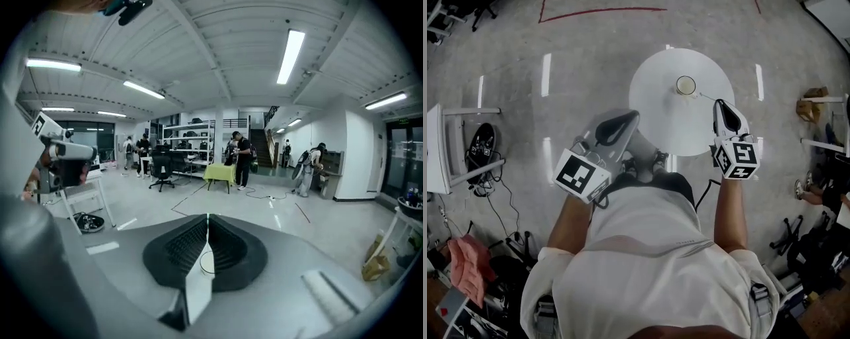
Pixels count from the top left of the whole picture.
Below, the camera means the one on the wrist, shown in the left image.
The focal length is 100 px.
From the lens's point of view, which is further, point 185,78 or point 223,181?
point 223,181

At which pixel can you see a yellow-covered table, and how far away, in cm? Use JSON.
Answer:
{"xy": [220, 173], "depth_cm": 244.2}

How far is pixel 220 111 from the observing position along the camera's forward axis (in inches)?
135.04

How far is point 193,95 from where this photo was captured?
3.164m

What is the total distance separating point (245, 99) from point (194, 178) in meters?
3.430

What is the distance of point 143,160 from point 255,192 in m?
4.080

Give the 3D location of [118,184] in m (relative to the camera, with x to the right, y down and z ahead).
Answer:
(-3.130, 0.568, 2.672)

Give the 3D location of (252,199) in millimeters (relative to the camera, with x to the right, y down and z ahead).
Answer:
(992, 749, 2241)

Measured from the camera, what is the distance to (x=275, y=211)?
5.530ft

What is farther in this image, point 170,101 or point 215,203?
point 170,101

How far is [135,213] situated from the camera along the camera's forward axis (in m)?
1.500

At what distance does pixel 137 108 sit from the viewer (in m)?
3.736

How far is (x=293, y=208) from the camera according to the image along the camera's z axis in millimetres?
1702

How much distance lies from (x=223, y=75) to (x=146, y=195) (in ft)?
11.637

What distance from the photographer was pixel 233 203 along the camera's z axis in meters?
2.086

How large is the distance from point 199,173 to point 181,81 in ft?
10.026

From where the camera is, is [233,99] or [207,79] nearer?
[207,79]

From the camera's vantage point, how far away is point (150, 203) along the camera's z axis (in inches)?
75.00
